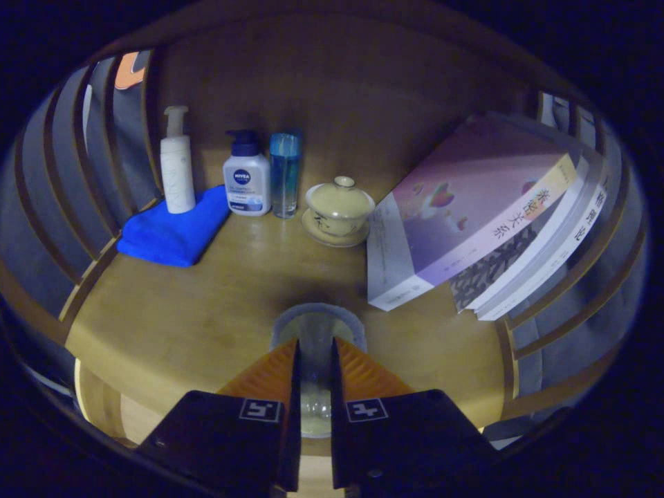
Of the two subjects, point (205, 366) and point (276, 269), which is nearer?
point (205, 366)

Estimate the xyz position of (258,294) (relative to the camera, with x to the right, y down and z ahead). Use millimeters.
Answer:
(-70, 50, 201)

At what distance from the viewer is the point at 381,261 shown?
21.2 centimetres

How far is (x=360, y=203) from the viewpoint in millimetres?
230

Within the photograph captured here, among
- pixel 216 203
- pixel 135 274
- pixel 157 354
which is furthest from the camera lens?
pixel 216 203

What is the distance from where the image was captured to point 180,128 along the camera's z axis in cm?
19.8

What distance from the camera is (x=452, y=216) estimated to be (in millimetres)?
152

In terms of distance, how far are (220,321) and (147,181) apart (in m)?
0.29

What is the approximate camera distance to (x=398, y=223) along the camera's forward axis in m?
0.22

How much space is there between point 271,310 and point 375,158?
232mm

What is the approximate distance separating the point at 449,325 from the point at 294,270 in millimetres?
181

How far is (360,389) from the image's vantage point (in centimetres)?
8.0

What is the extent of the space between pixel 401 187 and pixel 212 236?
9.39 inches

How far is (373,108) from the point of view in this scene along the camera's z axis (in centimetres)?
20.1

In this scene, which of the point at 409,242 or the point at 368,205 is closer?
the point at 409,242

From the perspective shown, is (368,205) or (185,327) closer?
(185,327)

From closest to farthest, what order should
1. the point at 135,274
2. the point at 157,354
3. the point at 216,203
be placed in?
the point at 157,354, the point at 135,274, the point at 216,203

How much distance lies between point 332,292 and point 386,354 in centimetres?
8.8

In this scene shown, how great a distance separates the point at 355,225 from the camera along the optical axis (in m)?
0.24

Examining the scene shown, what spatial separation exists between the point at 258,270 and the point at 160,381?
0.17 metres

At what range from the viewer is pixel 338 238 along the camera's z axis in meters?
0.26

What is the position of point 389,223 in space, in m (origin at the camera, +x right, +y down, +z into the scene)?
(0.062, -0.032, 0.234)

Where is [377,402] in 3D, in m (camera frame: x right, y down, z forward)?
(0.019, 0.068, 0.065)
